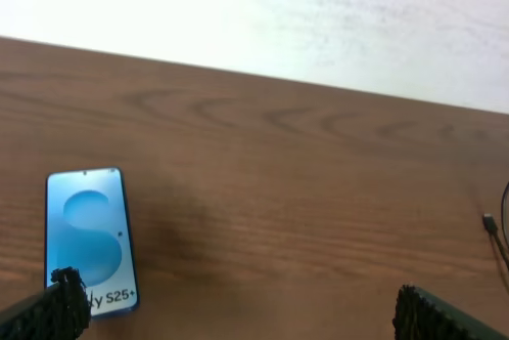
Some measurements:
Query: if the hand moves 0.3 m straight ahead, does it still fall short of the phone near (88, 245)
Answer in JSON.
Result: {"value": false}
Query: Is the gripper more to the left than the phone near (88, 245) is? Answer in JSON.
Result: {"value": false}
